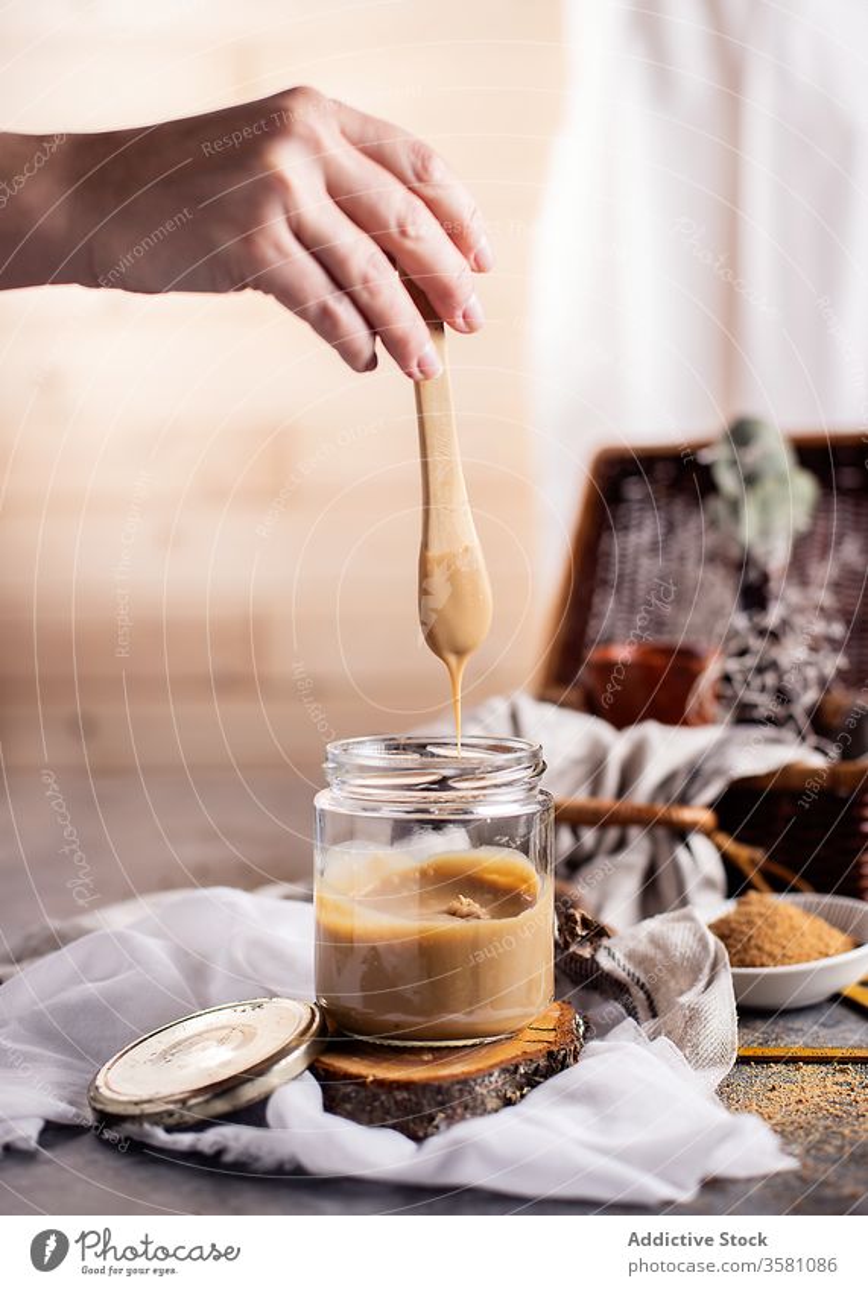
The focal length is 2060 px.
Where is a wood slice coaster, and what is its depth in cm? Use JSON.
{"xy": [446, 1076], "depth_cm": 65.2}
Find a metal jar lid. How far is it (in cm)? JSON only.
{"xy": [210, 1062], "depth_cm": 65.8}
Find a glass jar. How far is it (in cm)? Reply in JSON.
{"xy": [434, 889], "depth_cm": 69.1}
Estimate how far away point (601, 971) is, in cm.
75.0
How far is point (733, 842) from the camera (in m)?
0.898
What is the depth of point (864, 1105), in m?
0.689
